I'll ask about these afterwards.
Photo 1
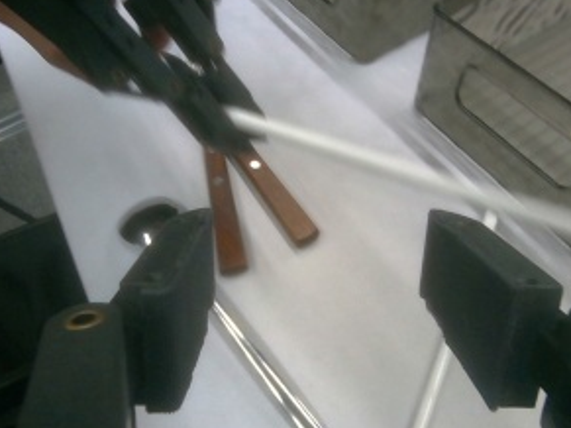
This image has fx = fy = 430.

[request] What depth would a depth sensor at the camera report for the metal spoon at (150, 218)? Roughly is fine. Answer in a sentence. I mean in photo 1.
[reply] The distance between the lens and the metal spoon at (150, 218) is 26 centimetres.
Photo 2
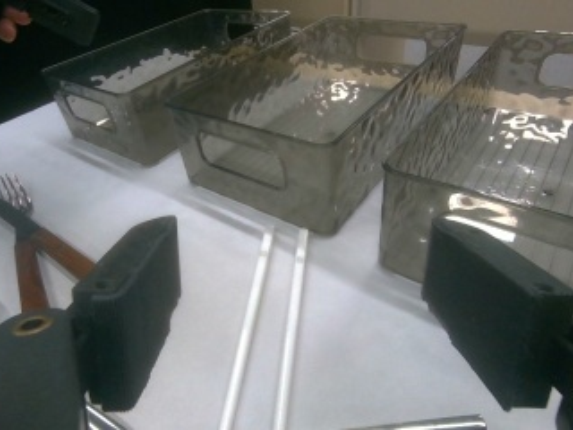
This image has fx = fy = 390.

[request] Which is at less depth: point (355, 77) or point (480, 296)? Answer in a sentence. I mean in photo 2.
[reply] Between point (355, 77) and point (480, 296), the one that comes first in depth is point (480, 296).
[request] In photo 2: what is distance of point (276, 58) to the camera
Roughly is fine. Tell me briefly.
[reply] The photo places point (276, 58) at a depth of 40 centimetres.
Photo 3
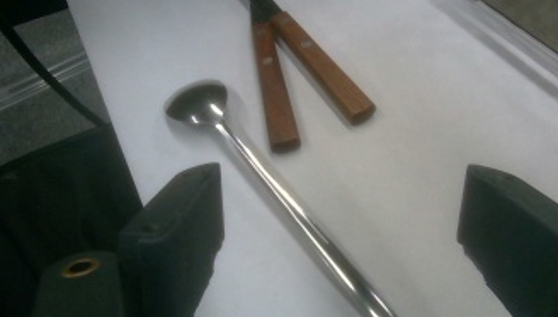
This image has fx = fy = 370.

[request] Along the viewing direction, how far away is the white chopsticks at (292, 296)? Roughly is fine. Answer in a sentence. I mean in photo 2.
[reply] Seen from the camera, the white chopsticks at (292, 296) lie at a depth of 24 centimetres.
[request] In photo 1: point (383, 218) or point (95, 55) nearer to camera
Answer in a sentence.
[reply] Of point (383, 218) and point (95, 55), the one in front from the camera's view is point (95, 55).
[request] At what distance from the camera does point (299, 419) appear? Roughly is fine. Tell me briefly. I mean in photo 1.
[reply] Point (299, 419) has a depth from the camera of 20 centimetres.
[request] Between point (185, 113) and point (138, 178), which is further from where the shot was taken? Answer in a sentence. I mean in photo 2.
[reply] Between point (138, 178) and point (185, 113), the one lying at greater depth is point (138, 178).
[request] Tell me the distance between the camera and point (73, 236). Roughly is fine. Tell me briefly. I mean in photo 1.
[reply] By my estimate, point (73, 236) is 27 centimetres from the camera.
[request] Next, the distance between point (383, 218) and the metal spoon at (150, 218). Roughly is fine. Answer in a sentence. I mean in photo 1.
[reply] distance from point (383, 218) to the metal spoon at (150, 218) is roughly 14 centimetres
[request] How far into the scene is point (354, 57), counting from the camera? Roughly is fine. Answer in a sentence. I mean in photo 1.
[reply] Seen from the camera, point (354, 57) lies at a depth of 33 centimetres.
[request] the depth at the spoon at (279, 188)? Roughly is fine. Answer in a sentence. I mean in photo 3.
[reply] The distance between the lens and the spoon at (279, 188) is 19 centimetres.
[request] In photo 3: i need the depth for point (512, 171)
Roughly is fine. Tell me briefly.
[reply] The photo places point (512, 171) at a depth of 18 centimetres.
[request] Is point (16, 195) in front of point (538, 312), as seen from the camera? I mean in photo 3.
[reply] No.
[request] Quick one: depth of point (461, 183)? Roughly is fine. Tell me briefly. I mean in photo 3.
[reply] The distance from the camera to point (461, 183) is 18 centimetres.
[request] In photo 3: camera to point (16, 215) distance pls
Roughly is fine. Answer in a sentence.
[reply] The estimated depth of point (16, 215) from the camera is 27 centimetres.
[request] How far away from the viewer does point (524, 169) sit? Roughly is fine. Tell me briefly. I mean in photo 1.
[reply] The photo places point (524, 169) at a depth of 24 centimetres.
